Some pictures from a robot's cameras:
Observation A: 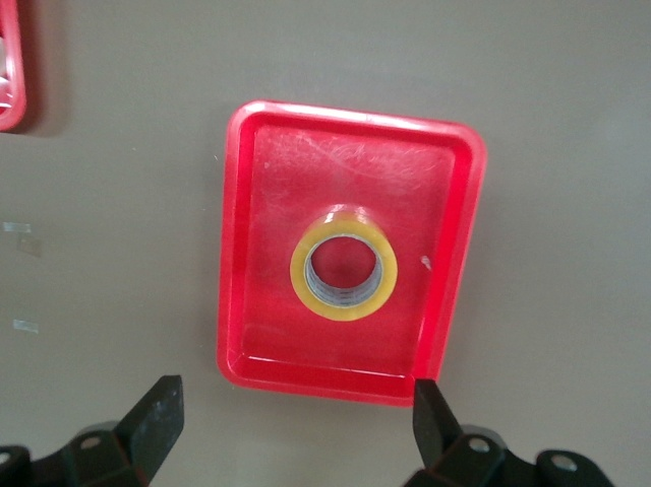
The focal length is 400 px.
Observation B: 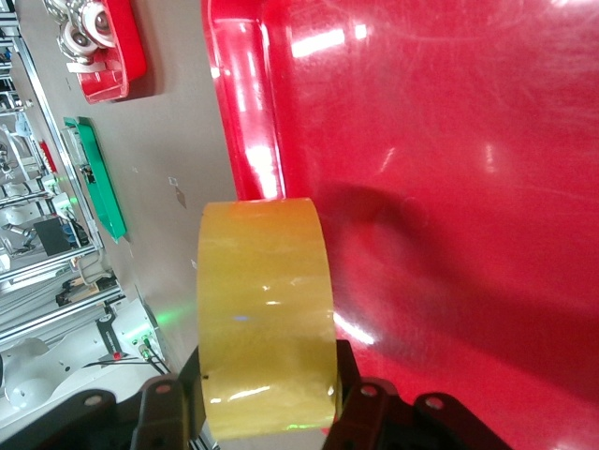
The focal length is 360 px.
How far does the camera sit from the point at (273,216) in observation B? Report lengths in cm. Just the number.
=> 14.7
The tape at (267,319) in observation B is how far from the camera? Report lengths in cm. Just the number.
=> 12.8
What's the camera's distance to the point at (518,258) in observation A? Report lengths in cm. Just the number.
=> 45.2
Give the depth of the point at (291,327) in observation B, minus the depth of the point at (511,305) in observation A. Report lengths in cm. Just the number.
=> -33.8
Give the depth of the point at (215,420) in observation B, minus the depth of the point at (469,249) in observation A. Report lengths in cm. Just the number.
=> -32.7
